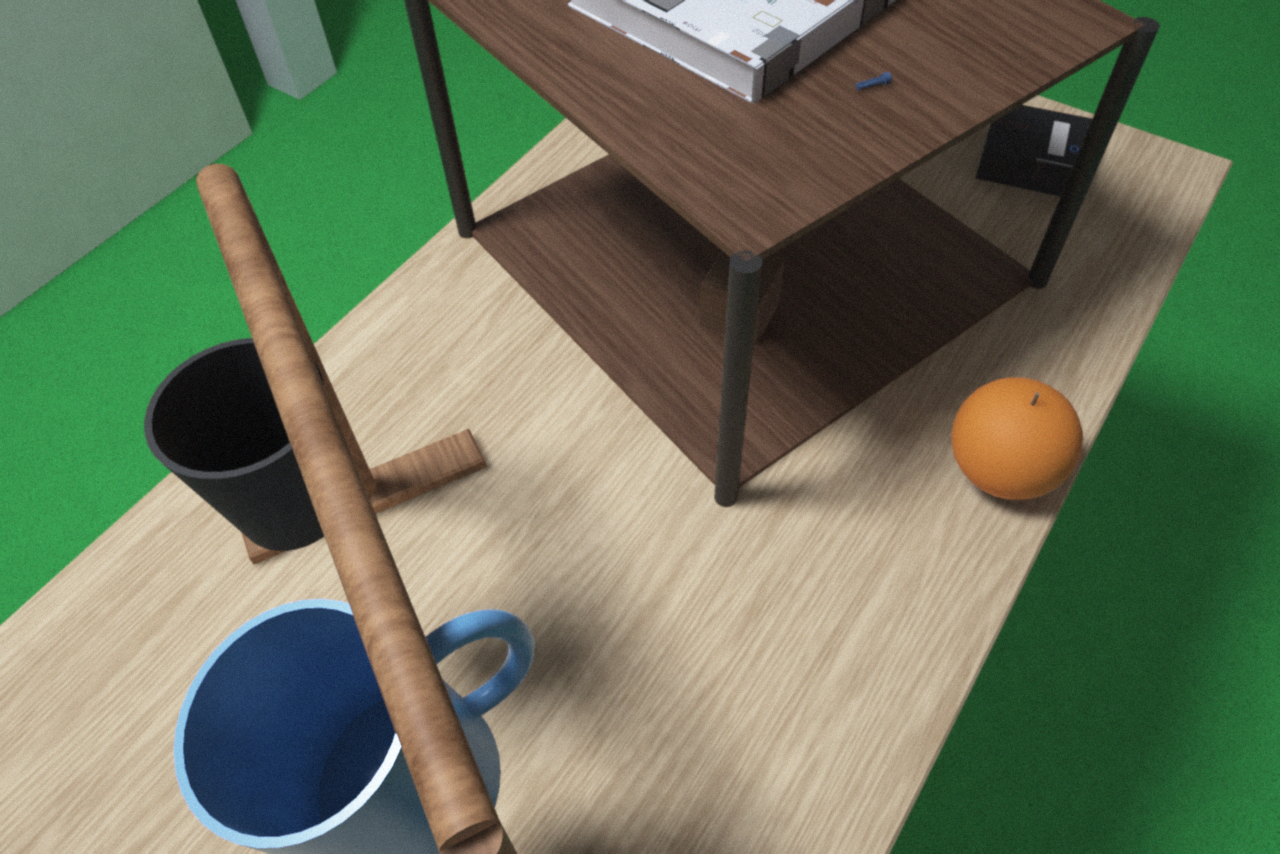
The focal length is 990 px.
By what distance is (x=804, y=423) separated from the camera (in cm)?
68.1

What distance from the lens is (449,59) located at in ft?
6.62

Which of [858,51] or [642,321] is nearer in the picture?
[858,51]

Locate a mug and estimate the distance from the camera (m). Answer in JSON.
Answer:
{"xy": [322, 733], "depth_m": 0.403}

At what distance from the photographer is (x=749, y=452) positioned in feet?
2.19

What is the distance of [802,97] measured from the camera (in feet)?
1.81

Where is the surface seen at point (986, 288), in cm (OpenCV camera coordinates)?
(26.2, -10.5, 75.0)

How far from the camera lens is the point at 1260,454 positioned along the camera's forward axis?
4.630 feet

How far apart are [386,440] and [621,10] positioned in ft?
1.05

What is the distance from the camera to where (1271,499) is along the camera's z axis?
4.488ft

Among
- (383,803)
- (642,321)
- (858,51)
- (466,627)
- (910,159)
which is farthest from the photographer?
(642,321)

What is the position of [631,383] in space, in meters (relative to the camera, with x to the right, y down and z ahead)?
(-0.006, -0.031, 0.706)

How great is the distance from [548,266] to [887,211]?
277mm

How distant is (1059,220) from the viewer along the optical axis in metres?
0.70

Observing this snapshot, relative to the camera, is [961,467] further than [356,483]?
Yes

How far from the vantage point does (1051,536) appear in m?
1.34

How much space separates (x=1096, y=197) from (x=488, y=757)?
686mm

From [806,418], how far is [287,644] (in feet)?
1.37

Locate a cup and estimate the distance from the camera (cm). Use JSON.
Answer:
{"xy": [230, 433], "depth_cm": 44.0}
